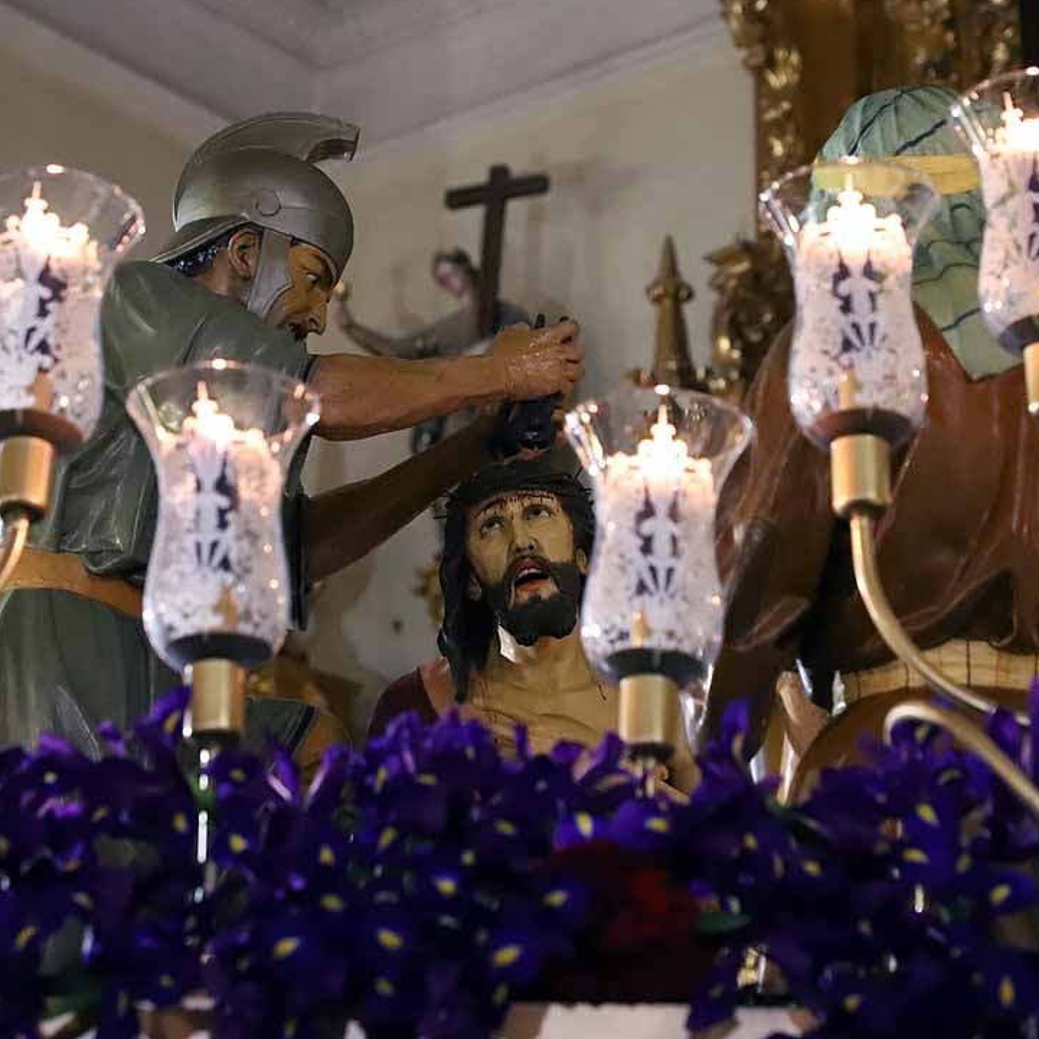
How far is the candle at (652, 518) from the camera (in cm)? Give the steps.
Edges: (661, 406), (661, 652)
Physical span ≈ 22.4 cm
Apparent span = 652 - 406 = 246 px
Focal length ≈ 3080 px
Distance from the camera = focal length × physical span / apparent span = 3080 × 22.4 / 246 = 280.5 cm
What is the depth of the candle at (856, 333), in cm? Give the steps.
Edges: (855, 191), (855, 435)
Physical span ≈ 22.8 cm
Apparent span = 435 - 191 = 244 px
Distance from the camera = focal length × physical span / apparent span = 3080 × 22.8 / 244 = 287.8 cm
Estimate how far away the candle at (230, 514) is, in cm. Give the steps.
Edges: (220, 360), (228, 660)
Physical span ≈ 27.2 cm
Apparent span = √((228 - 220)² + (660 - 360)²) = 300 px
Distance from the camera = focal length × physical span / apparent span = 3080 × 27.2 / 300 = 279.3 cm
